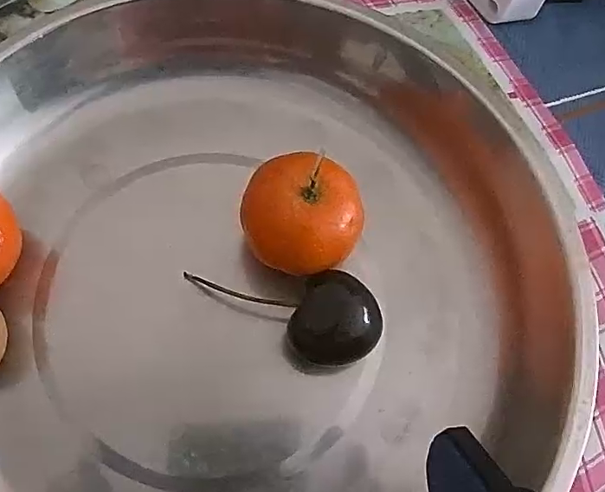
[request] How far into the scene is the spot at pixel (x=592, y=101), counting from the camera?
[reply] about 8.9in
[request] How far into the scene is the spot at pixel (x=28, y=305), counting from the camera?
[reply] about 6.1in
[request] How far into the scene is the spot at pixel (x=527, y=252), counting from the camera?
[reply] about 6.3in
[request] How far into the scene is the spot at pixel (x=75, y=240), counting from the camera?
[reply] about 6.6in
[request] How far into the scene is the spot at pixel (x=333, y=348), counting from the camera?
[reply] about 5.8in
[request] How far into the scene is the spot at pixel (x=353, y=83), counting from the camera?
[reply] about 7.5in
